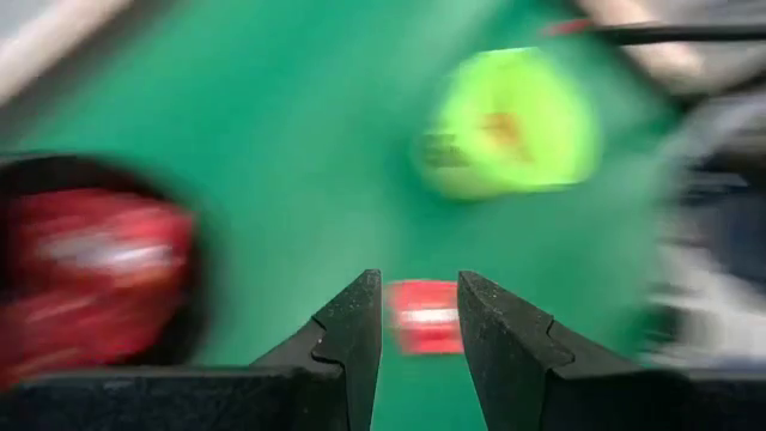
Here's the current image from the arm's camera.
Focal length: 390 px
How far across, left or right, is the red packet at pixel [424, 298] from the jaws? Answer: 28 millimetres to the right
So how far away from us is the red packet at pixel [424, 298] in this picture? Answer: 400 millimetres
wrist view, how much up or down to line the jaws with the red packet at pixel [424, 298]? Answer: 158 millimetres down
